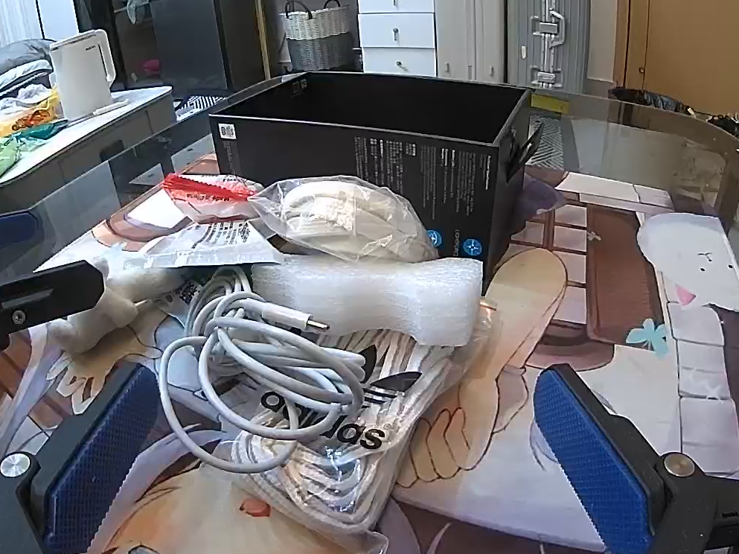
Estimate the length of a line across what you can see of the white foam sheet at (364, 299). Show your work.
Physical size ≈ 2.6 cm
Endpoints: (364, 330), (366, 258)
Size in the image = sqrt((366 - 364)^2 + (330 - 258)^2) = 72 px
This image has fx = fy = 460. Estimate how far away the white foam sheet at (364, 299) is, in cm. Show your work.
Depth = focal length * physical size / size in the image = 460 * 2.6 / 72 = 16.6 cm
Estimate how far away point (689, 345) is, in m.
0.173
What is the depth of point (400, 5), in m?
1.769
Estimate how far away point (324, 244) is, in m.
0.171
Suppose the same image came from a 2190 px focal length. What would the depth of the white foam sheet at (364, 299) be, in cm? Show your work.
Depth = focal length * physical size / size in the image = 2190 * 2.6 / 72 = 79.1 cm
